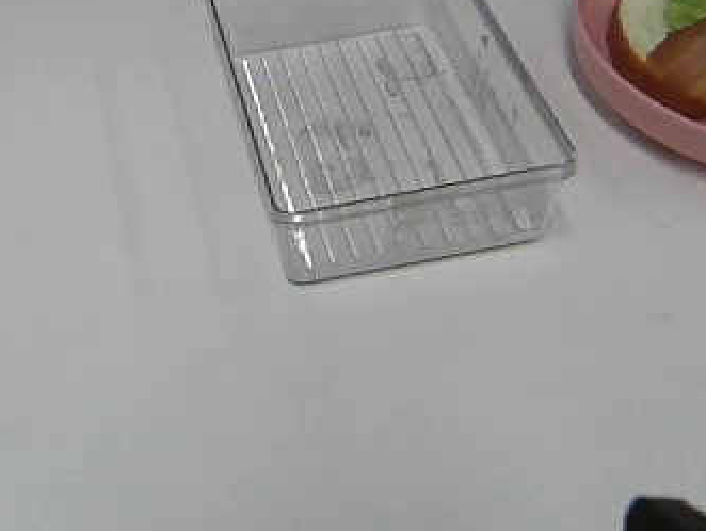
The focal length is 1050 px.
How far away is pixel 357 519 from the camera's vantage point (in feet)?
1.292

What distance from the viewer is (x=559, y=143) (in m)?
0.465

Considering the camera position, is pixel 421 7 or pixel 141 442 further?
pixel 421 7

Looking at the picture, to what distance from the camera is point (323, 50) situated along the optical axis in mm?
589

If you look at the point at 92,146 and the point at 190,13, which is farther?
the point at 190,13

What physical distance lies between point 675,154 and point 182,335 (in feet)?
0.848

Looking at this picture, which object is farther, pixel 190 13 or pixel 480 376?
pixel 190 13

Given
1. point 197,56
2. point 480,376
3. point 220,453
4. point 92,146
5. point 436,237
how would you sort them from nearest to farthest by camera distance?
1. point 220,453
2. point 480,376
3. point 436,237
4. point 92,146
5. point 197,56

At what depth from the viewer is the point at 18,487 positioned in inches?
15.68

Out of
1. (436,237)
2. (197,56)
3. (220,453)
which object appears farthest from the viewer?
(197,56)

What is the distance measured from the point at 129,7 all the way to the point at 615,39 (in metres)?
0.272

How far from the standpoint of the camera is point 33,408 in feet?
1.388

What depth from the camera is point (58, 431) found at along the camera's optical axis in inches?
16.36

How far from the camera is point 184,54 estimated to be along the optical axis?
58.5cm

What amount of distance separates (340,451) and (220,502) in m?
0.052

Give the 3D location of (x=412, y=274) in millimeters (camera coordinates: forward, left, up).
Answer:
(480, -27, -4)

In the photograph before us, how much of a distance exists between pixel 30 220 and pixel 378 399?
0.635 feet

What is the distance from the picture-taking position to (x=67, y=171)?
20.46 inches

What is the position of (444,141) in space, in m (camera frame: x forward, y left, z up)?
(0.538, -0.045, 0.062)

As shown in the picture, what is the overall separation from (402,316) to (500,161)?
4.43 inches

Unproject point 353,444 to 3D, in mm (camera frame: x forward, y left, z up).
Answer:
(416, 0, -71)

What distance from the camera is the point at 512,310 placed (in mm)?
467

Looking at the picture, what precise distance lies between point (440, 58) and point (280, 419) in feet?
0.814
